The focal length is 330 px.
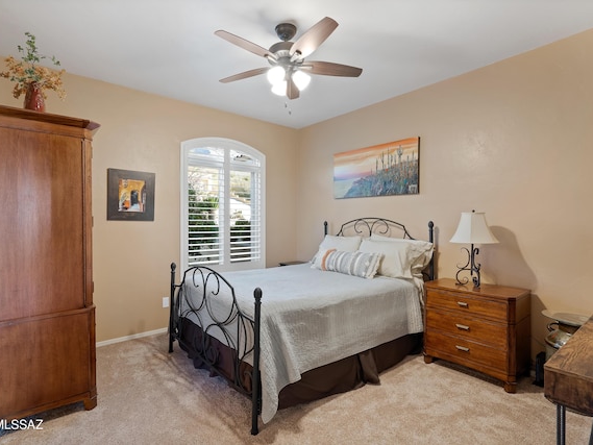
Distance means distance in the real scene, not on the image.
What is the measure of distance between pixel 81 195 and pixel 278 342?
67.8 inches

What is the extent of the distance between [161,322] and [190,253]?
2.92ft

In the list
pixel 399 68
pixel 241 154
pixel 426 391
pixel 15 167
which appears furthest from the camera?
pixel 241 154

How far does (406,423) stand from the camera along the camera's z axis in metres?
2.20

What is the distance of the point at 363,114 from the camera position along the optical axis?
14.4 feet

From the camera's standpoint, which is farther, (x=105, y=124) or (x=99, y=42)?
(x=105, y=124)

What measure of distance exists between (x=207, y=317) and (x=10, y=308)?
4.27 feet

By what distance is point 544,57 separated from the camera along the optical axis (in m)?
2.90

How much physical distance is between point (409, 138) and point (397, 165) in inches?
13.0

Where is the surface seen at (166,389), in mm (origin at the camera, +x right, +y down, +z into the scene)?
(-1034, 1321, 2578)

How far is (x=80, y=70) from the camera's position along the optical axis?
10.5 feet

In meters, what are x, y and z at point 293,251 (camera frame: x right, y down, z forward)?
(-0.06, 0.47, 5.36)

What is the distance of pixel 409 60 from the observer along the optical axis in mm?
3113

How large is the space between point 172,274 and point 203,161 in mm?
1731

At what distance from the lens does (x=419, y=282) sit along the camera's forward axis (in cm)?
338

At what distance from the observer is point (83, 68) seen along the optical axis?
3163 mm

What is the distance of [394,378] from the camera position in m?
2.83

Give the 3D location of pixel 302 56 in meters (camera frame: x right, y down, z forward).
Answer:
(0.04, -1.21, 2.40)

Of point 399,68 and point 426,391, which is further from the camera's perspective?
point 399,68

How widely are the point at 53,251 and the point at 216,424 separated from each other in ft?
5.23

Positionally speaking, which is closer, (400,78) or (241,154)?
(400,78)

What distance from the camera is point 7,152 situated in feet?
6.69

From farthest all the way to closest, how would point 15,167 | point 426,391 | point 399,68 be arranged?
point 399,68
point 426,391
point 15,167
